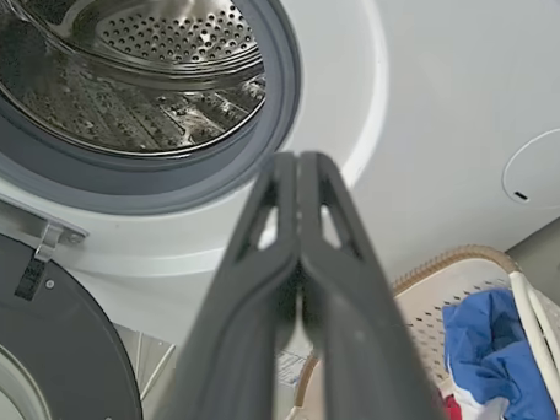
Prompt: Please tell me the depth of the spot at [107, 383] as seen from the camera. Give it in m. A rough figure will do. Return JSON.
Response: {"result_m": 0.66}

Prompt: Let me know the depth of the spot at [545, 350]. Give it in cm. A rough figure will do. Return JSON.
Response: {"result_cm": 45}

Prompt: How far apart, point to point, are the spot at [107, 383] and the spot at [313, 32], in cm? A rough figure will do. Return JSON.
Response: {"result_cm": 42}

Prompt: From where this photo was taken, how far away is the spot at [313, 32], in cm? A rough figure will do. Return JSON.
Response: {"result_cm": 49}

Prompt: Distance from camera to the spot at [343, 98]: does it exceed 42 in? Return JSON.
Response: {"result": false}

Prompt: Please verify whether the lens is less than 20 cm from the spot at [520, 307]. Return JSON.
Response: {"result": false}

